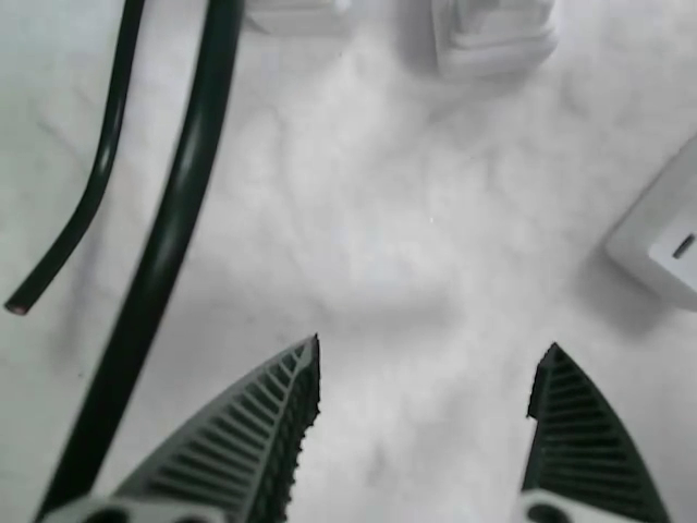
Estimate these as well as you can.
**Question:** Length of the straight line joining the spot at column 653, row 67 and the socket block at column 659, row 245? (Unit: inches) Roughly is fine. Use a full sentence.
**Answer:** The estimated distance from the socket block at column 659, row 245 to the spot at column 653, row 67 is 2 in.

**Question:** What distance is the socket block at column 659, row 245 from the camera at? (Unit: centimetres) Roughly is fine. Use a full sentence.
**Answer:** The socket block at column 659, row 245 is at a depth of 13 cm.

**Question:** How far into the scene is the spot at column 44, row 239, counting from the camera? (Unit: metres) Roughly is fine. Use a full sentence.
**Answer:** The spot at column 44, row 239 is at a depth of 0.15 m.

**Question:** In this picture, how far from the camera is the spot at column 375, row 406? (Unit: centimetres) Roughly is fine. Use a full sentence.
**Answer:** The spot at column 375, row 406 has a depth from the camera of 15 cm.

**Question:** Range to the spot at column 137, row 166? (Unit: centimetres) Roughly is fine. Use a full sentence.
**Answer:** Looking through the camera, the spot at column 137, row 166 is about 14 cm away.

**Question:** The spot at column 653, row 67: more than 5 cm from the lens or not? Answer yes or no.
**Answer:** yes

